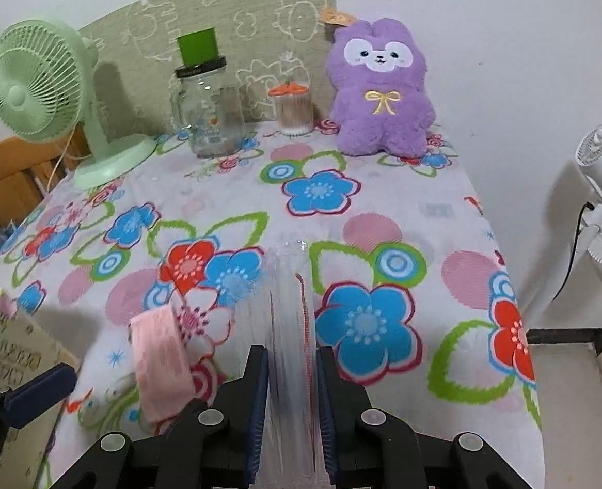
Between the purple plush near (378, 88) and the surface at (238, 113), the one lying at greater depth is the surface at (238, 113).
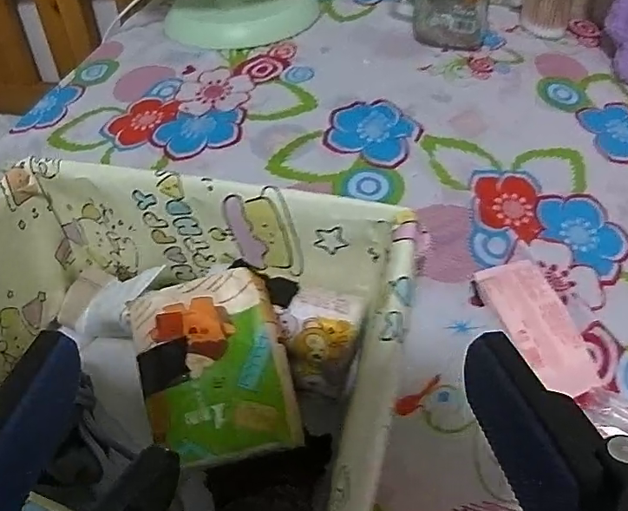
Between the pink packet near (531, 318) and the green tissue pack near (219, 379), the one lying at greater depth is the pink packet.
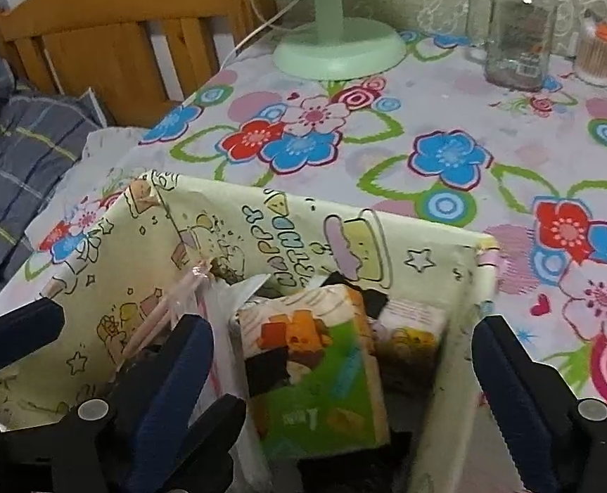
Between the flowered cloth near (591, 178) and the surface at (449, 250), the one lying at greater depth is the flowered cloth near (591, 178).
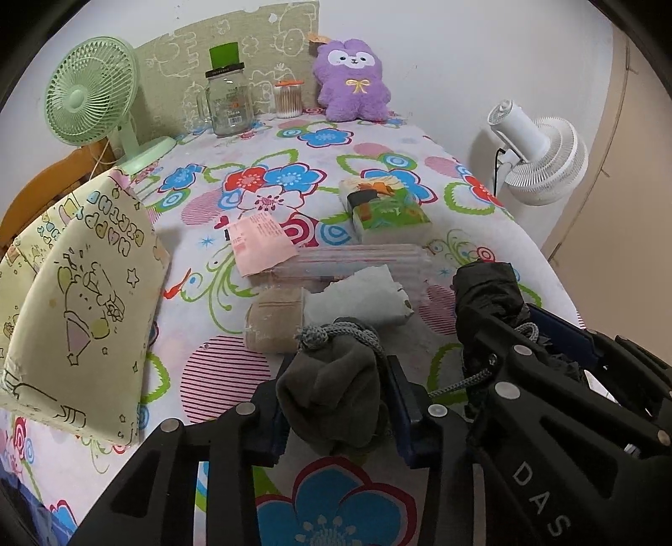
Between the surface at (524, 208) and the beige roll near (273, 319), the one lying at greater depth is the surface at (524, 208).
